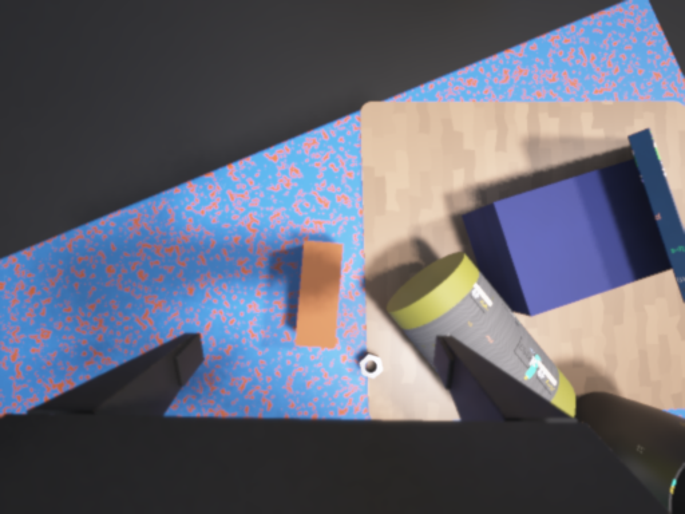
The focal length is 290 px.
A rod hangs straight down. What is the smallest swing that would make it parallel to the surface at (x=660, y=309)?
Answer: approx. 90 deg
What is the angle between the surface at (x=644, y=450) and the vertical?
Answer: approx. 2 deg
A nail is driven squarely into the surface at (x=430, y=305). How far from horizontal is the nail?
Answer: approx. 67 deg
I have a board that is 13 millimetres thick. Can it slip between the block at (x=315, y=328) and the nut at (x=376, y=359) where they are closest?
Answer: yes
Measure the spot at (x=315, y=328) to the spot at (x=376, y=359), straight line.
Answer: approx. 59 millimetres
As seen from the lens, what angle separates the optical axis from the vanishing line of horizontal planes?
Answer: approx. 87 deg
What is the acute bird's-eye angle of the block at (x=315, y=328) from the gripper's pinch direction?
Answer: approx. 86 deg
